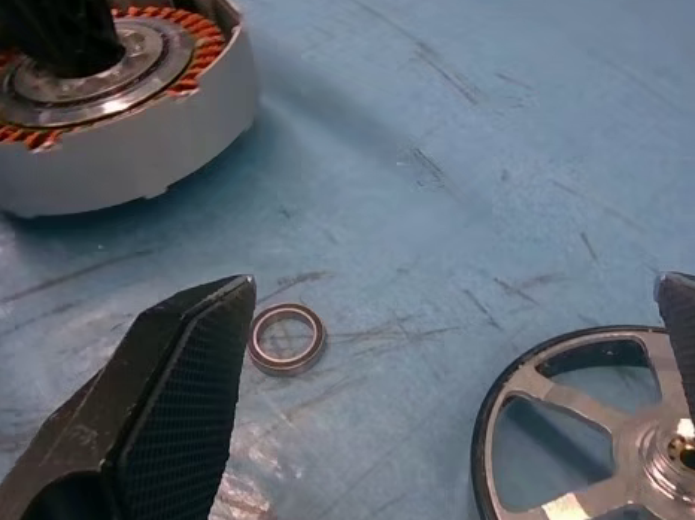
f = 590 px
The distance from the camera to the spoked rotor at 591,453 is 14 centimeters.
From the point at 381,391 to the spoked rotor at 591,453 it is 5 centimeters.
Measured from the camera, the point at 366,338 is 16 centimeters away.
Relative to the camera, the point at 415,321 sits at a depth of 16 centimeters.
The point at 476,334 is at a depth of 16 centimeters.
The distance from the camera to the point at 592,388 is 15 centimeters.
